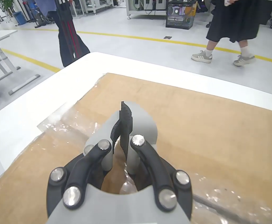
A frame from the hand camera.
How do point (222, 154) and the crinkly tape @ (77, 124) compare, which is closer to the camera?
point (222, 154)
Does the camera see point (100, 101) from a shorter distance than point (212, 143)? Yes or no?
no
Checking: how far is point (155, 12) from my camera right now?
about 267.7 cm
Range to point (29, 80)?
about 159.5 cm
